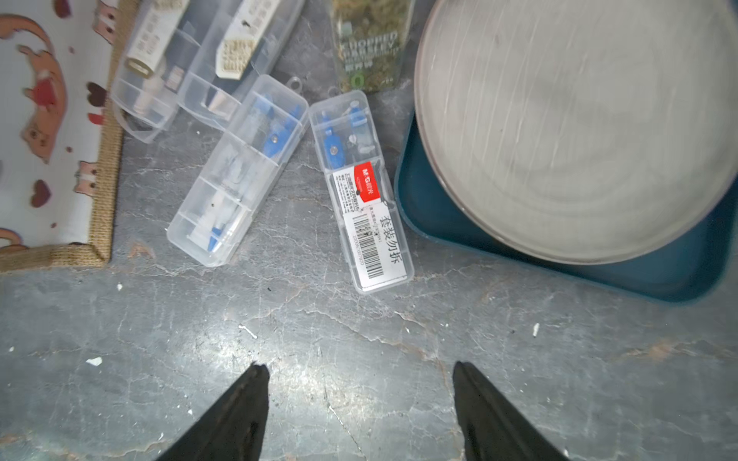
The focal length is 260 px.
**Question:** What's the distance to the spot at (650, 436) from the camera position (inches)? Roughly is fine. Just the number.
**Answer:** 7

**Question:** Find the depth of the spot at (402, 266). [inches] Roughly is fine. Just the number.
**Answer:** 7

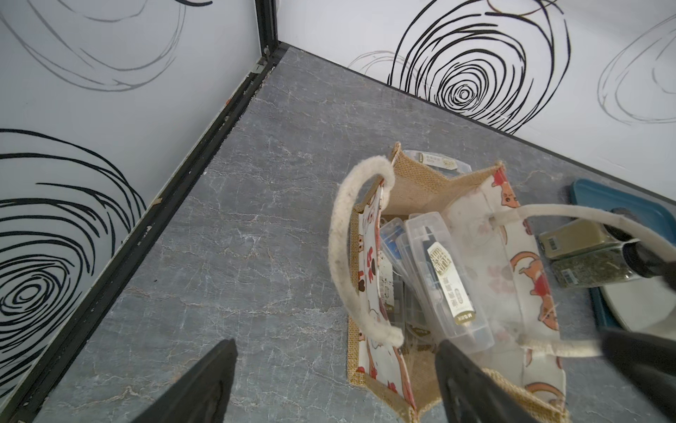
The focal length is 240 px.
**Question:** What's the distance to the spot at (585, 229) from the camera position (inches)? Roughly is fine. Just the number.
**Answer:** 13

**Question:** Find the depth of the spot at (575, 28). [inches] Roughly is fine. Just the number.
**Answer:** 15

